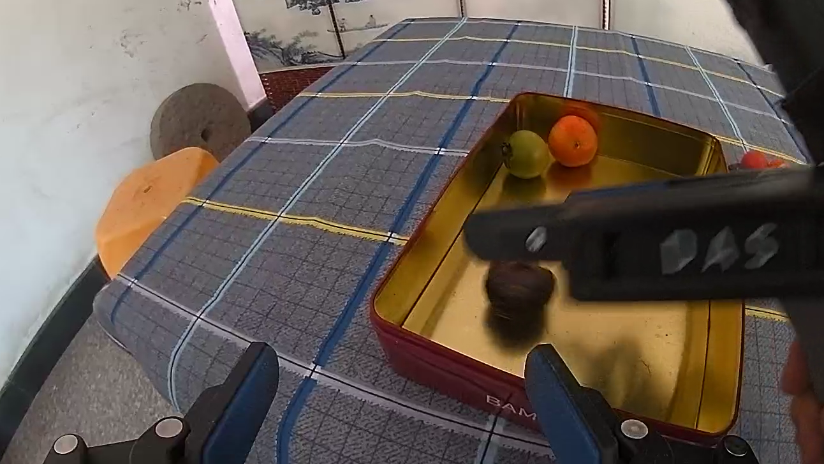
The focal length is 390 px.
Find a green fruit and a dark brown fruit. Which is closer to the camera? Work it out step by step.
Green fruit: pixel (527, 154), depth ≈ 27.0 cm
Dark brown fruit: pixel (520, 288), depth ≈ 19.3 cm
Compare the depths: 19.3 < 27.0
Answer: dark brown fruit
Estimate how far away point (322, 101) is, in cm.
46.5
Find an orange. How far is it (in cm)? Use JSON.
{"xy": [572, 140], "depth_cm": 27.1}
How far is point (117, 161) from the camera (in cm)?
119.8
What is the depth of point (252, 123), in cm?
172.9
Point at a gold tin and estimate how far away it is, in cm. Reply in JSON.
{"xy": [717, 315], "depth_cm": 17.2}
